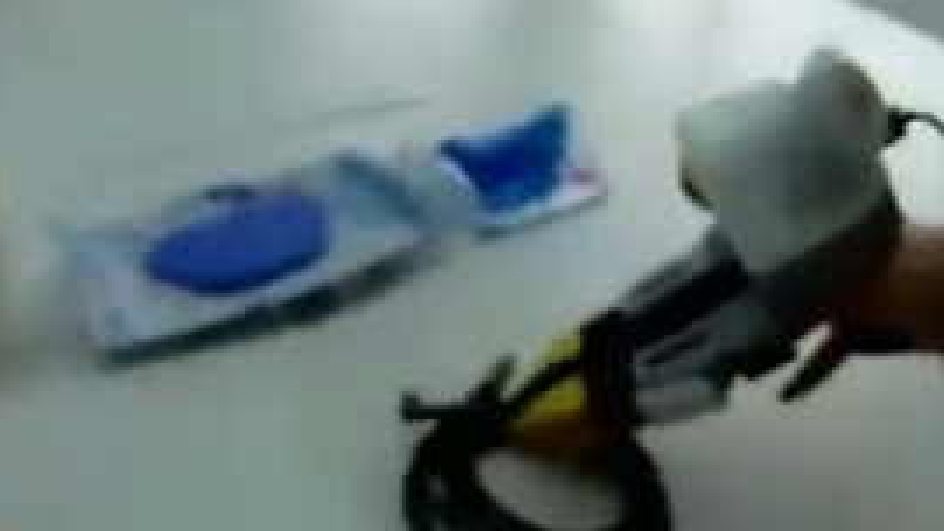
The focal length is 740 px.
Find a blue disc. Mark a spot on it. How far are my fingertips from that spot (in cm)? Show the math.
Where the fingertips would meet: pixel (428, 518), depth ≈ 12.4 cm
Blue disc: pixel (260, 235), depth ≈ 40.5 cm
Ahead = object depth − fingertip depth = 40.5 − 12.4 = 28.1 cm
Right of the fingertips ≈ -9.9 cm
Down from the fingertips ≈ -4.8 cm
Straight-line distance = √(ahead² + right² + down²) = √(28.1² + (-9.9)² + (-4.8)²) = 30.2 cm
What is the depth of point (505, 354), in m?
0.339
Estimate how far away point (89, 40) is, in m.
0.694
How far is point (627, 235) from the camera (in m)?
0.487
